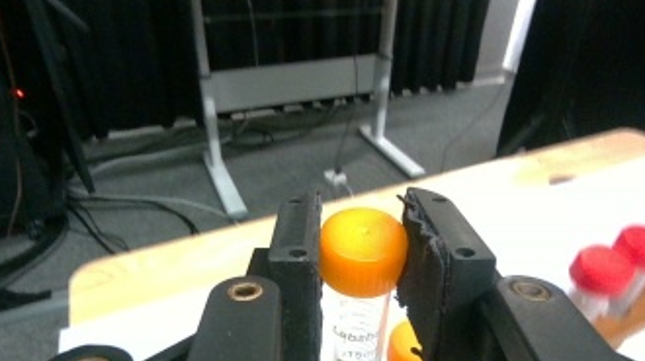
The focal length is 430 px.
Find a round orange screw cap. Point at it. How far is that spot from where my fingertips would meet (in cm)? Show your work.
Where the fingertips would meet: at (358, 239), depth ≈ 11.4 cm
Round orange screw cap: at (364, 246), depth ≈ 9.0 cm
Forward = object depth − fingertip depth = 9.0 − 11.4 = -2.4 cm
Right of the fingertips ≈ -0.1 cm
Down from the fingertips ≈ 0.0 cm
Distance = √(forward² + right² + down²) = √((-2.4)² + (-0.1)² + 0.0²) = 2.4 cm
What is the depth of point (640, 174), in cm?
50.7
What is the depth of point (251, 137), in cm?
200.8
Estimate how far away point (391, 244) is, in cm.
9.1
